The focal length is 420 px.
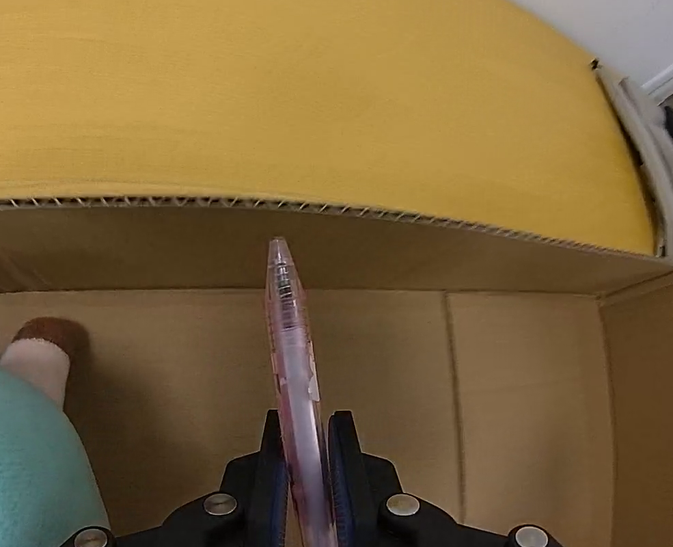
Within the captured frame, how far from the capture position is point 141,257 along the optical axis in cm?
13.1

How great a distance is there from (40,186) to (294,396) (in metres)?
0.17

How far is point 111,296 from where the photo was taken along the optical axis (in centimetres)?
15.7

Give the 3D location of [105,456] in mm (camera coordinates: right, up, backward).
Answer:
(-91, -71, -137)

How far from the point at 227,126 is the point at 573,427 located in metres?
0.29

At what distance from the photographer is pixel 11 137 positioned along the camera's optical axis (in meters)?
0.17

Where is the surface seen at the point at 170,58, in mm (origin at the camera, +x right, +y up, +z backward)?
(-98, 135, -219)

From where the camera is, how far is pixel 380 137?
0.26m

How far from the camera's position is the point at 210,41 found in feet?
0.77

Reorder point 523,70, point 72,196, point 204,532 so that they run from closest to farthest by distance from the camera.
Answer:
1. point 204,532
2. point 72,196
3. point 523,70

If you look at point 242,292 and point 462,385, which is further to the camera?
point 462,385

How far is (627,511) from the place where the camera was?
227mm

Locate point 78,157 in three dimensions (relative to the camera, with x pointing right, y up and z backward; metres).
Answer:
(-0.129, 0.062, -0.179)

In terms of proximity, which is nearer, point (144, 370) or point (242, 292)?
point (144, 370)

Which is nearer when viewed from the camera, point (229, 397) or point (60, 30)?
point (229, 397)

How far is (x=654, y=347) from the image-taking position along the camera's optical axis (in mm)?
238

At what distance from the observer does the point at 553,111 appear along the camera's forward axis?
0.38m

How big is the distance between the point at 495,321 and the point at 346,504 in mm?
183

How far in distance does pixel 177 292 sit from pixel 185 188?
5.8 centimetres

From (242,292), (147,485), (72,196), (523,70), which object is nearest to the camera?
(72,196)

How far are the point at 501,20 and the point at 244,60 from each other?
0.36m

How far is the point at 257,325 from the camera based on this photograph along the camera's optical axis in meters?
0.18

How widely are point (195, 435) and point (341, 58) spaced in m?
0.26
